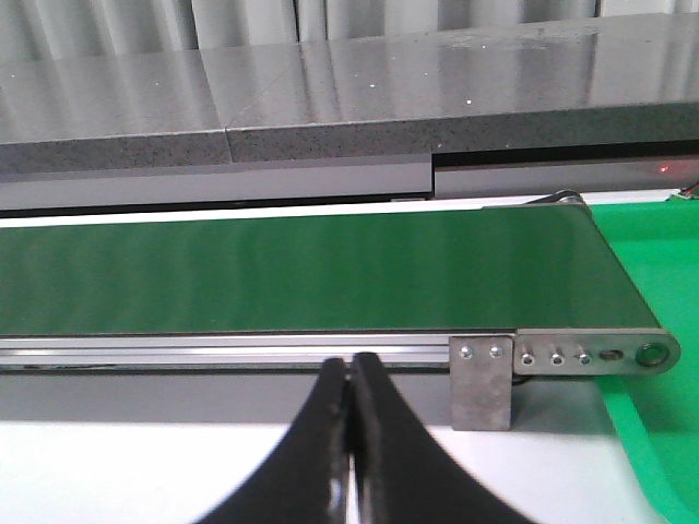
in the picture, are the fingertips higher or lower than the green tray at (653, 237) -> The fingertips are lower in the picture.
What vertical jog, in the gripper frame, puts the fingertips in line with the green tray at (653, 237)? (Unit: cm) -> You'd move 8 cm down.
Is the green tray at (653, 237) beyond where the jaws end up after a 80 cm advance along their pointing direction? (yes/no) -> no
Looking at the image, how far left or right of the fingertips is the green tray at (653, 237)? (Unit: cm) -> 26 cm right or so.
